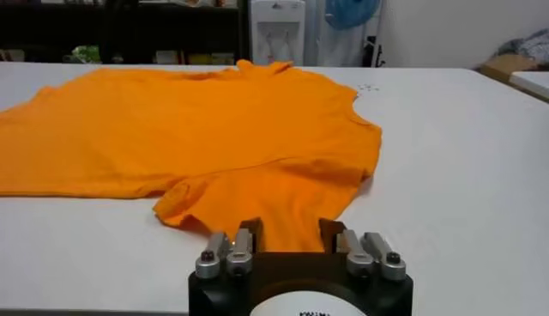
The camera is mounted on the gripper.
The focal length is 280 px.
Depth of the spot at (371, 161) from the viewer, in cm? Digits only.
30.5

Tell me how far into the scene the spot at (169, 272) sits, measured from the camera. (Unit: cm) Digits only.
19.4

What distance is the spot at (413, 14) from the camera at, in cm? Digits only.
186.9

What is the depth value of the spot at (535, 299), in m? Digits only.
0.180

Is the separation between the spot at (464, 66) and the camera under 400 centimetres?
yes

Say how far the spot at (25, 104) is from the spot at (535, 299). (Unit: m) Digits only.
0.656

